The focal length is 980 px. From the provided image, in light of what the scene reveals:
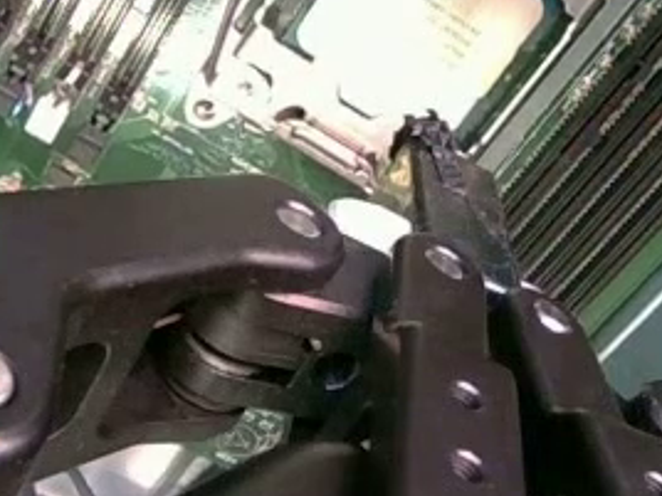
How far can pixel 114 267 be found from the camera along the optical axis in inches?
3.67

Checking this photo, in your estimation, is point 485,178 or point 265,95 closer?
point 485,178

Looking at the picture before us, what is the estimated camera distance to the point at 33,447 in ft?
0.24

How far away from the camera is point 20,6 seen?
0.22 metres

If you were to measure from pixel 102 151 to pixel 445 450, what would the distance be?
174mm

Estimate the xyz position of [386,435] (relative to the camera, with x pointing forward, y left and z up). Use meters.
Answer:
(0.088, -0.005, -0.017)

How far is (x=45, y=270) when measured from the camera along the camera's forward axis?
8.8 cm

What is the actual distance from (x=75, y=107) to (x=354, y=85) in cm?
6.3

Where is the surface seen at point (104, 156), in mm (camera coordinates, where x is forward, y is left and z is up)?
(241, 55, 22)

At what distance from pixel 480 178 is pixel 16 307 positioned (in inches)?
3.83

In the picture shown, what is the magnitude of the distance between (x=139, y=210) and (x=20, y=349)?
2.9cm

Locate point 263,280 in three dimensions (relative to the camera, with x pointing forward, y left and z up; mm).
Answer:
(109, 7, -4)

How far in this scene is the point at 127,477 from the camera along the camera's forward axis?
0.31m

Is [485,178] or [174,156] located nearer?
[485,178]

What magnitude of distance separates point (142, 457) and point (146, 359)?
20.6 centimetres

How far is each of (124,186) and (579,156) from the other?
154 millimetres

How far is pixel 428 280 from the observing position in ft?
0.39

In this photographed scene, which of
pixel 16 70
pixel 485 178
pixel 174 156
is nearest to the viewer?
pixel 485 178

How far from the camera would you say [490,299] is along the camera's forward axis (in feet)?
0.43

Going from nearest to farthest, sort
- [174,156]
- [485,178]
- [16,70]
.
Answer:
[485,178] → [16,70] → [174,156]

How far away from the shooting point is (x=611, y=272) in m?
0.25

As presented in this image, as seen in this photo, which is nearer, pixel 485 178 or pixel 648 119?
pixel 485 178

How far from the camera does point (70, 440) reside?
10.0 cm
